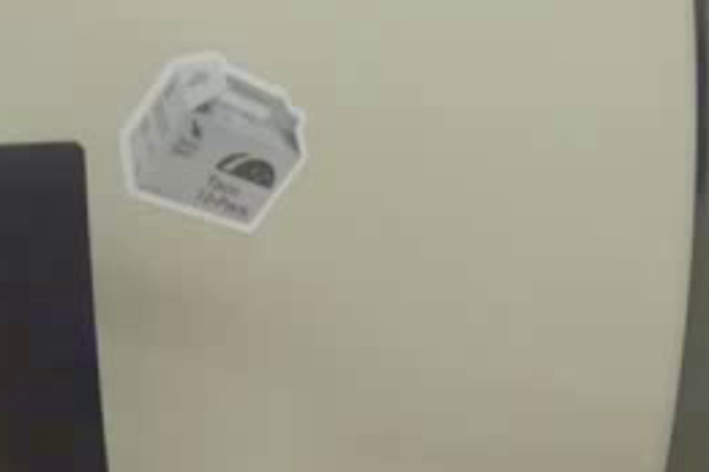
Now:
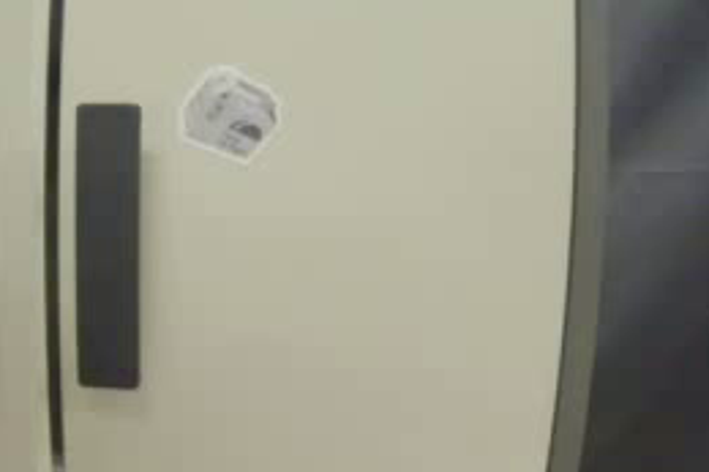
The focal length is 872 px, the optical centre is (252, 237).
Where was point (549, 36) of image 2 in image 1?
[664, 5]
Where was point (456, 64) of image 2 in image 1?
[535, 48]
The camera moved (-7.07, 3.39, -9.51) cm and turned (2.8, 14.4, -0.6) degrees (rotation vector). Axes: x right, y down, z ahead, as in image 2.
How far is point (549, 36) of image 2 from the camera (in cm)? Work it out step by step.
Match in image 1: (664, 5)
Lens distortion: too large to triangulate
Depth by eye ≈ 38.7 cm
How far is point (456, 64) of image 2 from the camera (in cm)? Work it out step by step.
Match in image 1: (535, 48)
Lens distortion: too large to triangulate
Depth by eye ≈ 38.8 cm
